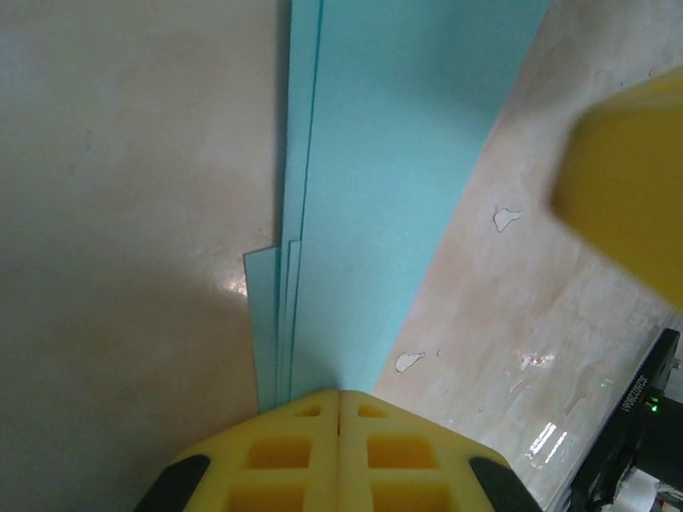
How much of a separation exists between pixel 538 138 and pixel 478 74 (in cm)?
4.2

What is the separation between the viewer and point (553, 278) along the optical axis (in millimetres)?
164

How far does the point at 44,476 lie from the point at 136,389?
0.61 inches

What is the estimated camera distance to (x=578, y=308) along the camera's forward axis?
0.20 metres

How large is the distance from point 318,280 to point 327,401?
0.03 m

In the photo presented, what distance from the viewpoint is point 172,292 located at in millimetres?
63

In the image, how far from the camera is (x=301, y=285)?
0.257 feet

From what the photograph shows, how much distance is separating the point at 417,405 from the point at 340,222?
67 millimetres

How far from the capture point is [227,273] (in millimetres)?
69

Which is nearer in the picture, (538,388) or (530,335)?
(530,335)

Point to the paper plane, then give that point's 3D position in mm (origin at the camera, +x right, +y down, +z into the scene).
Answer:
(395, 160), at (12, -20, 85)

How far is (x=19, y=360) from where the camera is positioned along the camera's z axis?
2.05 inches

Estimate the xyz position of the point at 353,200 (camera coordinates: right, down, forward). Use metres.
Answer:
(0.004, -0.011, 0.081)

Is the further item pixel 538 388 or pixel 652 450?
pixel 652 450

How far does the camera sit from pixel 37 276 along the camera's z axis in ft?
0.17

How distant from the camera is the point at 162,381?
0.07 m

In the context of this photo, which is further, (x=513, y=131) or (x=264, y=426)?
(x=513, y=131)

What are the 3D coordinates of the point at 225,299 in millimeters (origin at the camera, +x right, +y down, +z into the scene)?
(-18, 7, 70)
